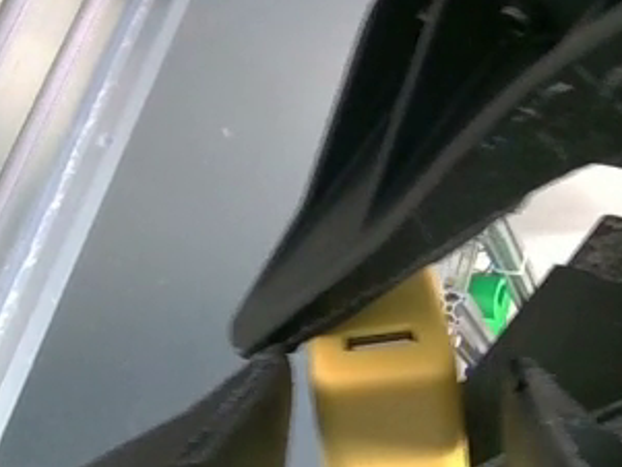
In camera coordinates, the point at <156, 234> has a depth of 39.3 cm.
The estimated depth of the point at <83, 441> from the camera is 36.6 cm.
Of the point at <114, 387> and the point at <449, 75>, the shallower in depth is the point at <449, 75>.
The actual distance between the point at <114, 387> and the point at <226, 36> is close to 18.1 cm.
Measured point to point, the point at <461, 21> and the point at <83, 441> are 28.9 cm apart.
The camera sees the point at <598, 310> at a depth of 16.5 cm.
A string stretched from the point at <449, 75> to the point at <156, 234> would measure 27.2 cm.
